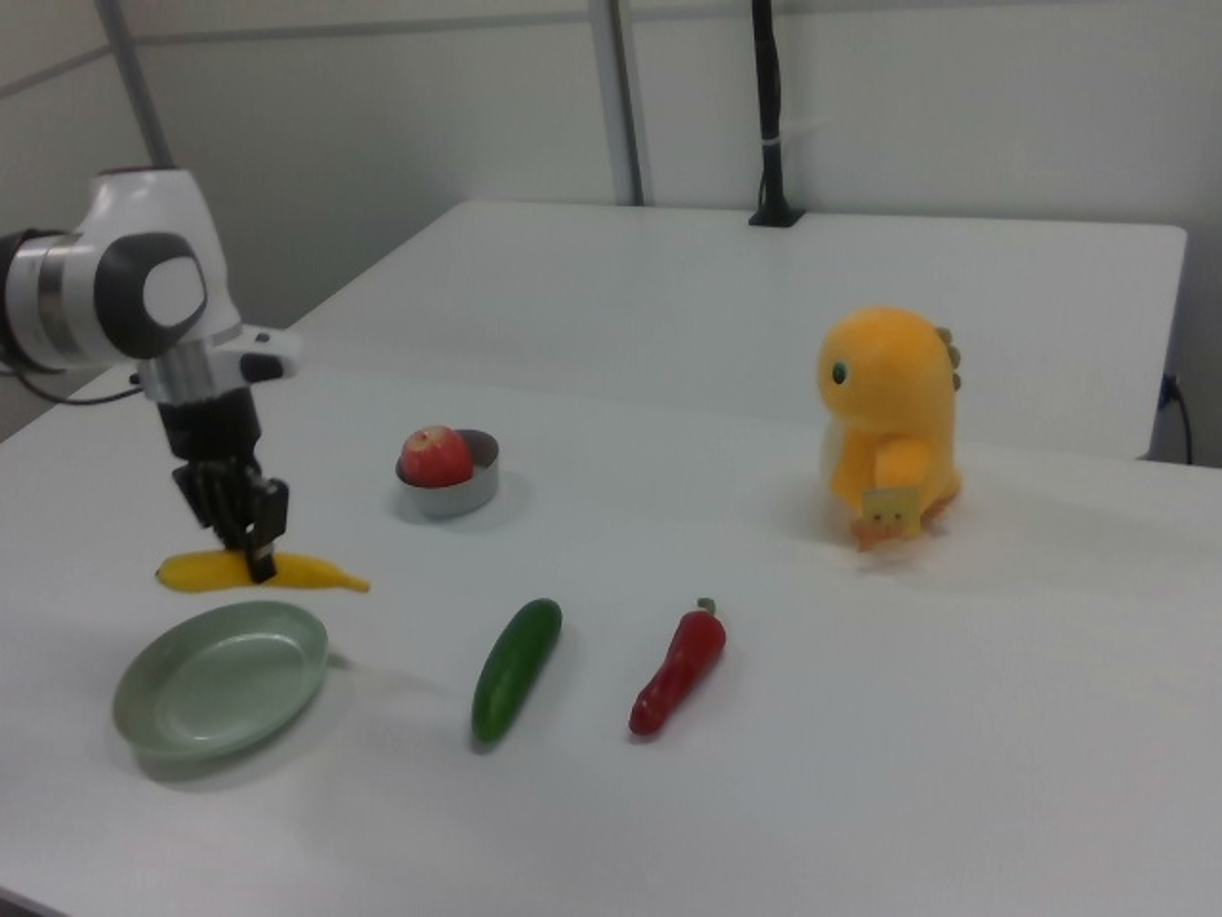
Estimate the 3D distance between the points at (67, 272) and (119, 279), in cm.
3.6
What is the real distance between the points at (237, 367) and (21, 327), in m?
0.164
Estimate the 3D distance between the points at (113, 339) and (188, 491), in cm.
25.1
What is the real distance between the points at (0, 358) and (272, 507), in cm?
23.5
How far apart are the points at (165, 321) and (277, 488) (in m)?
0.187
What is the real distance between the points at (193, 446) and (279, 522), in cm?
9.8
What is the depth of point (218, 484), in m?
0.978
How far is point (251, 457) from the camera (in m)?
0.974
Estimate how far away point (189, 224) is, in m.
0.891
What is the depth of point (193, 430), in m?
0.945
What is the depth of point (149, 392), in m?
0.937
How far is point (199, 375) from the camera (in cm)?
92.3
